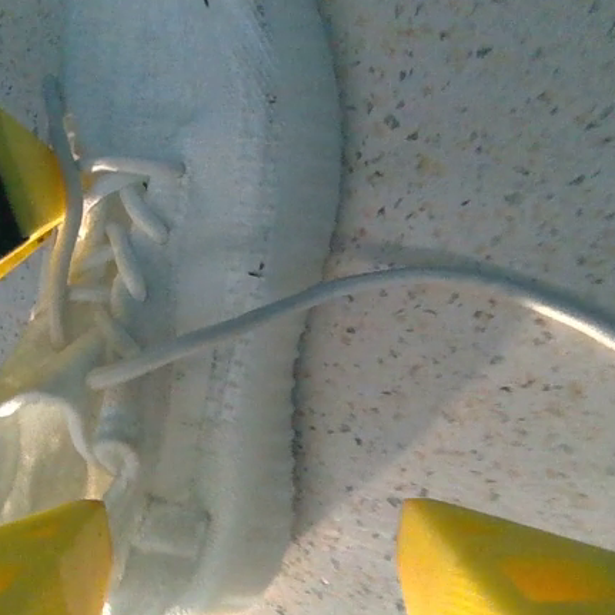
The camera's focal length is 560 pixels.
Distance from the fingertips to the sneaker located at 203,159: 10.4 cm.
